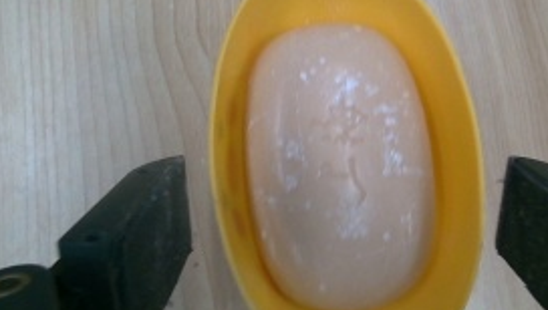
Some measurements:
Q1. Between the spot at pixel column 208, row 230 and the spot at pixel column 353, row 184, which is at greater depth?
A1. the spot at pixel column 208, row 230

Q2. How far is the spot at pixel column 436, row 79 located from the yellow dish at column 345, row 170?
A2. 0.040 metres

Q3. Which sits closer to the camera, the spot at pixel column 150, row 37 or the yellow dish at column 345, row 170, in this frame?
A3. the yellow dish at column 345, row 170

Q4. From this vantage point, how far off is the spot at pixel column 13, row 145?
A4. 0.190 metres

Q5. what is distance of the spot at pixel column 464, row 202 to the camera
A5. 0.120 metres

Q6. Report the point-to-point distance between the spot at pixel column 150, row 37 and the spot at pixel column 287, row 97.
A6. 0.091 metres

